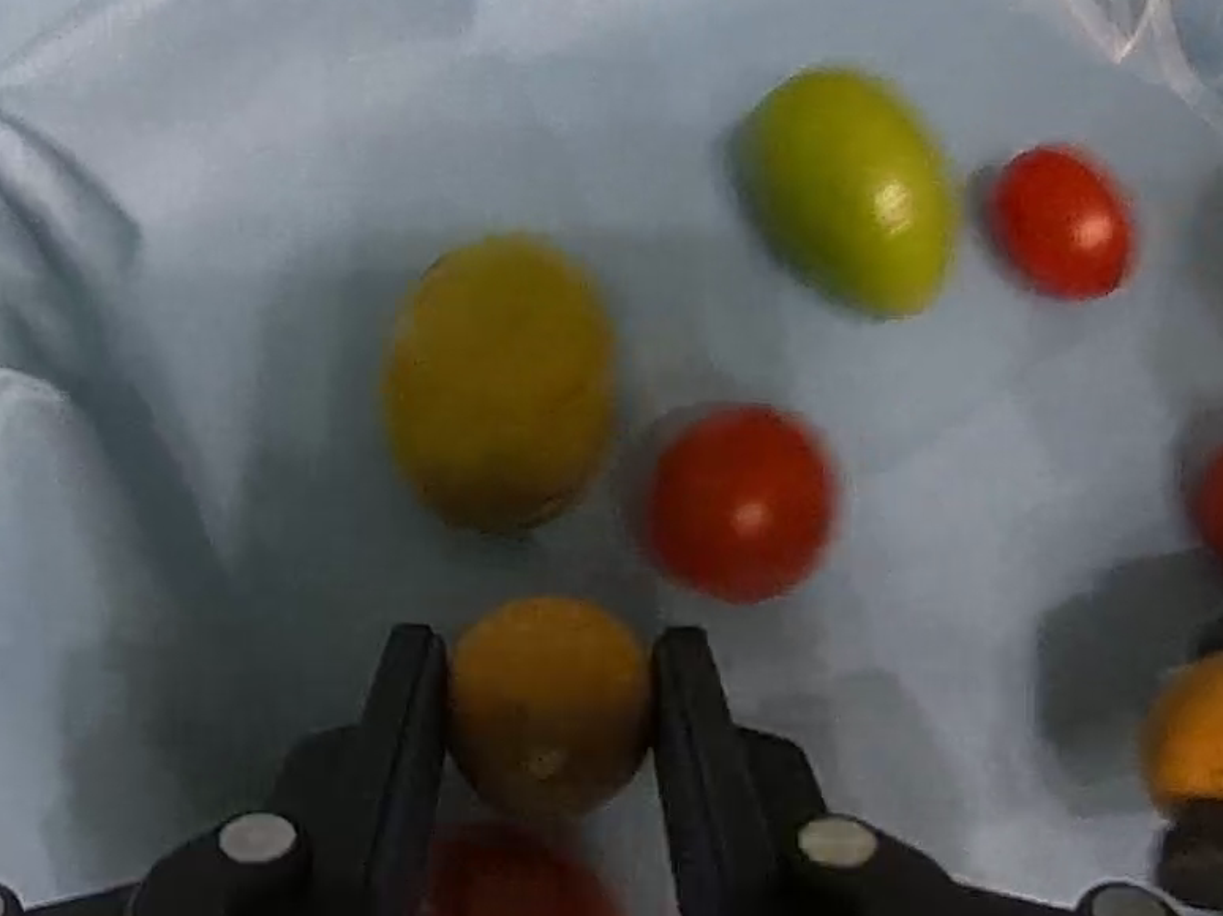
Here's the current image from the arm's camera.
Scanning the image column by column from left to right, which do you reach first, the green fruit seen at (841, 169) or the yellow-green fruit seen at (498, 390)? The yellow-green fruit.
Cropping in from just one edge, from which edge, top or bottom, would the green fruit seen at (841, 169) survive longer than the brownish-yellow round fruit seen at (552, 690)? Bottom.
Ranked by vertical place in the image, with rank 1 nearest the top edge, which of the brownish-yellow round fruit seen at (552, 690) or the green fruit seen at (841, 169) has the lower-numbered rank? The green fruit.
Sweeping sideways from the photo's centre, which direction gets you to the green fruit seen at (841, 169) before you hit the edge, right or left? Right.
